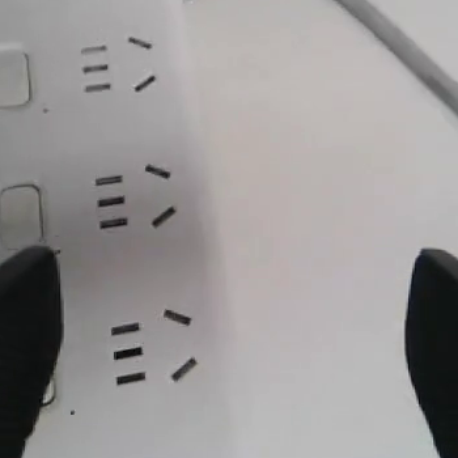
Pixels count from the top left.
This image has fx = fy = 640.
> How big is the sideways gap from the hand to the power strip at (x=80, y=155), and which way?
Roughly 4.4 cm to the left.
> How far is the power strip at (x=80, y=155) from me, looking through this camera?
Its depth is about 18.9 cm.
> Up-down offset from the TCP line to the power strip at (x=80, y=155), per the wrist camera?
You need 0.6 cm up.
